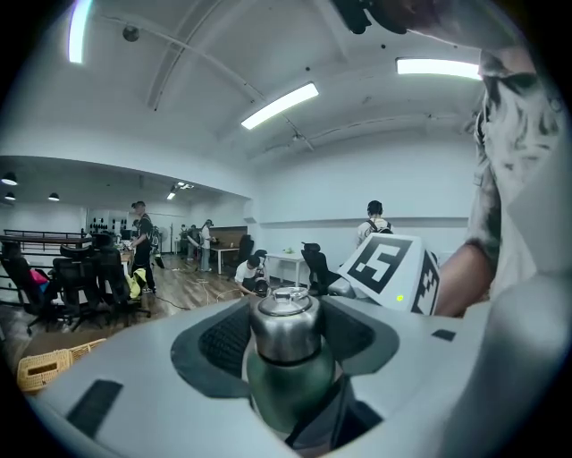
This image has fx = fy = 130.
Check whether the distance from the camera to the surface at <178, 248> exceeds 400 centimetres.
Yes

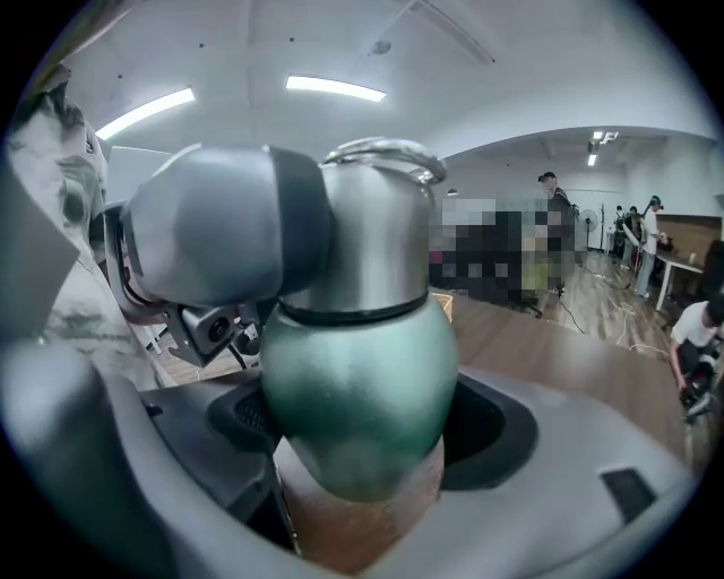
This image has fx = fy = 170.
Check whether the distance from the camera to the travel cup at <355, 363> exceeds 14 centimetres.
No

